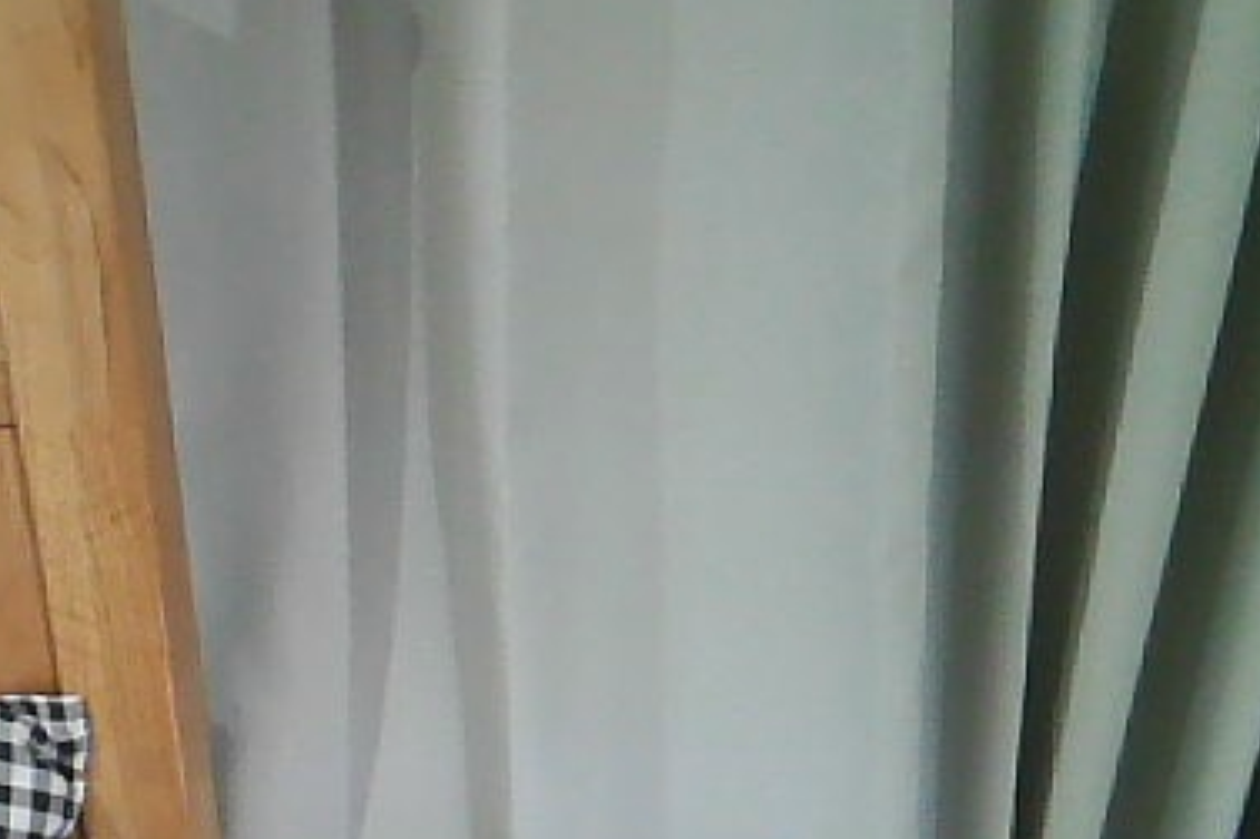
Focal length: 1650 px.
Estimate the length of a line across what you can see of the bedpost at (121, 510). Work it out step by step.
True size ≈ 7.2 cm
Edge pixels: (34, 521), (180, 503)
Size in pixels = √((180 − 34)² + (521 − 503)²) = 147 px
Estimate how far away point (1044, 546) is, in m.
1.004
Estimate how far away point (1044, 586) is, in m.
1.016
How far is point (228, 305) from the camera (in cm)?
89.0
